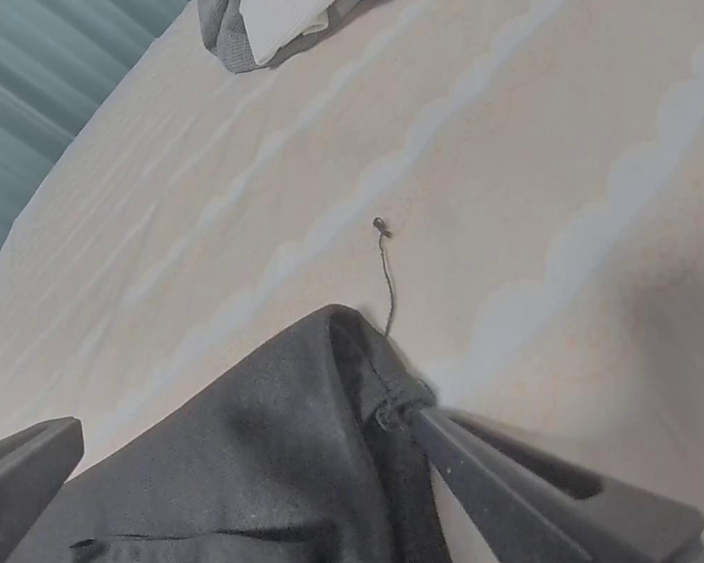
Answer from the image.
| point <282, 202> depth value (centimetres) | 17 |
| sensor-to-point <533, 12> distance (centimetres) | 14 |
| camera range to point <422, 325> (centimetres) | 11 |
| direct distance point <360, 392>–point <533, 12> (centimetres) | 17 |
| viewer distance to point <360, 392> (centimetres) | 10 |
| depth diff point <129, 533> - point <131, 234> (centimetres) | -15 |
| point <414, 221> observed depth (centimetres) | 13 |
